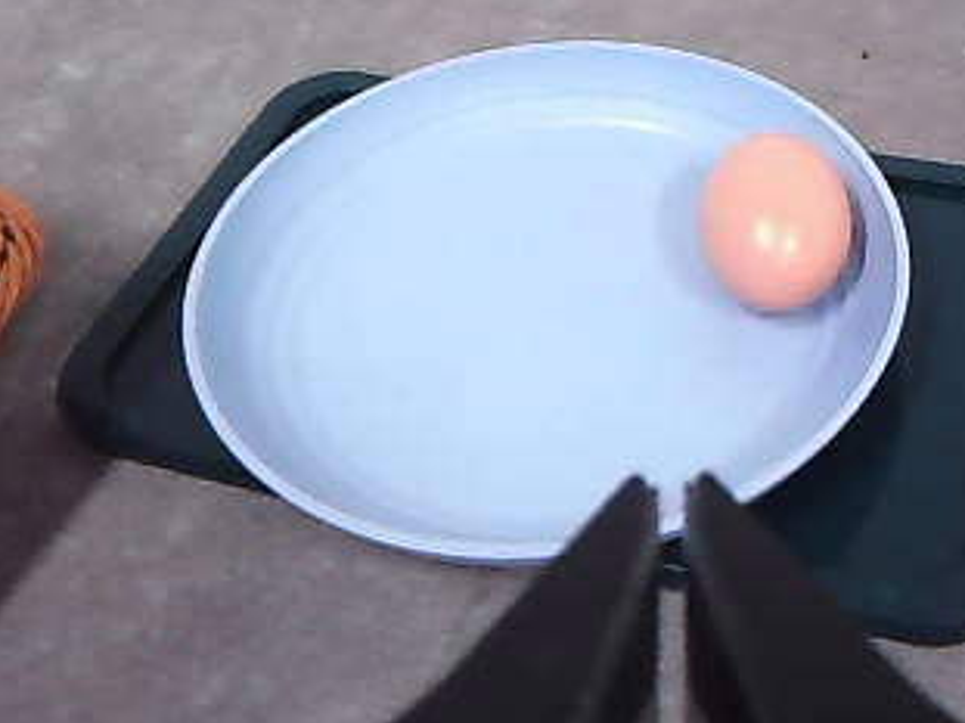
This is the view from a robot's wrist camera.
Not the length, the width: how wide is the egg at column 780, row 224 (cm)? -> 4.2 cm.
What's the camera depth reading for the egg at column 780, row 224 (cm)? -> 37.9 cm.
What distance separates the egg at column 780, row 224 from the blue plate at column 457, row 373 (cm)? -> 9.9 cm.
